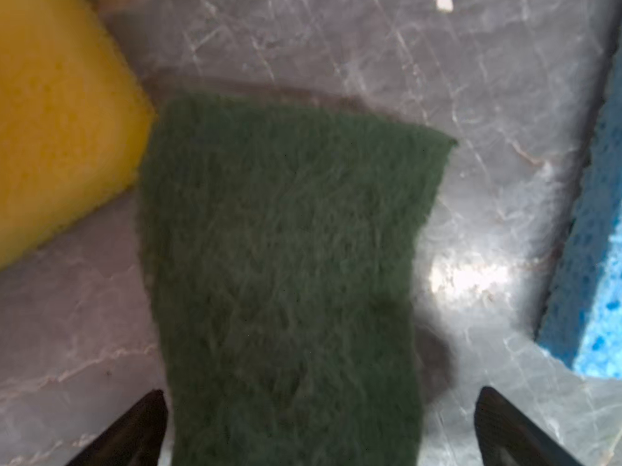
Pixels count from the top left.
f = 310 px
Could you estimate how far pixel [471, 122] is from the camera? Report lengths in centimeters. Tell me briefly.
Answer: Roughly 9.0 cm from the viewpoint.
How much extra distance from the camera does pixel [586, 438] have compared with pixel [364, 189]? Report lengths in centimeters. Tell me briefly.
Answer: 3.7 cm, approximately.
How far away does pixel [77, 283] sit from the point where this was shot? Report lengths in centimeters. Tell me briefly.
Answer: It's about 9.9 cm away.
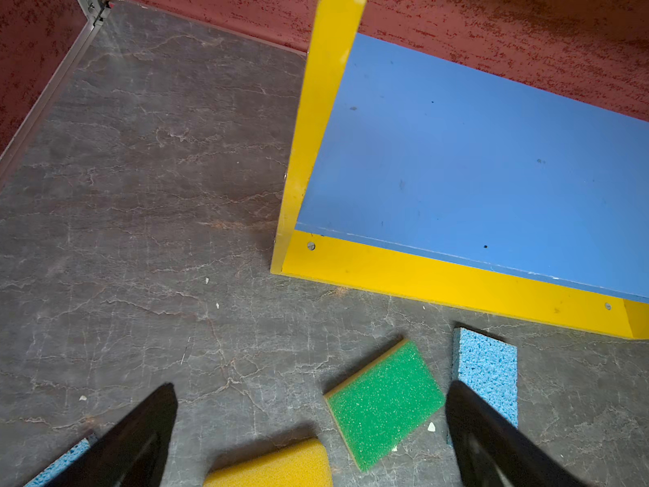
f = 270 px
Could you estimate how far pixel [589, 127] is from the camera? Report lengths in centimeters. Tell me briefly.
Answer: Roughly 30.0 cm from the viewpoint.
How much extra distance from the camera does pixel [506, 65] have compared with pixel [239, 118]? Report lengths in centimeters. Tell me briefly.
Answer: 8.1 cm, approximately.
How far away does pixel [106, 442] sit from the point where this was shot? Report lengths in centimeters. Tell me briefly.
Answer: It's about 6.6 cm away.
